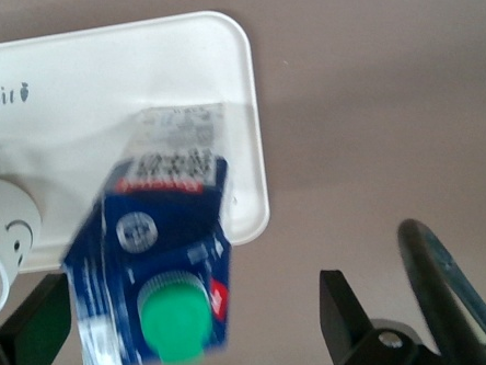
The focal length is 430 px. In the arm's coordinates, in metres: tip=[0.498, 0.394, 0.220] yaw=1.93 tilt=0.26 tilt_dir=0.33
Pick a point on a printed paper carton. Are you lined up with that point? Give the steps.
Printed paper carton: pixel (161, 275)
Going straight down, the gripper lands at: (196, 256)
Gap right in the picture ≈ -0.013 m
Gap up in the picture ≈ -0.001 m
Picture right, in the arm's axes = (cos(yaw), sin(yaw)) = (cos(1.93), sin(1.93)) = (-0.352, 0.936)
Picture up, in the arm's axes = (-sin(yaw), cos(yaw)) = (-0.936, -0.352)
Move = gap right · picture right + gap up · picture up = -0.013 · (-0.352, 0.936) + (-0.001) · (-0.936, -0.352) = (0.006, -0.012) m
Goal = tip + move = (0.498, 0.394) + (0.006, -0.012) = (0.504, 0.382) m
Distance to move = √(0.006² + (-0.012)²) = 0.013 m
Lined up (within 0.02 m)? 0.013 < 0.02, so yes
